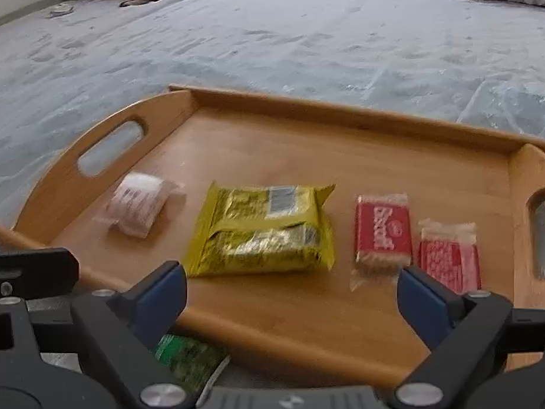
- Would shifting the yellow packet near (x=247, y=230) a little to the right in the picture bring it closer to the red wafer pack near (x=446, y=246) there?
- yes
- From the camera's viewpoint, should the red wafer pack be moved right or left to close the sideways gap to the yellow packet near (x=247, y=230)?
- left
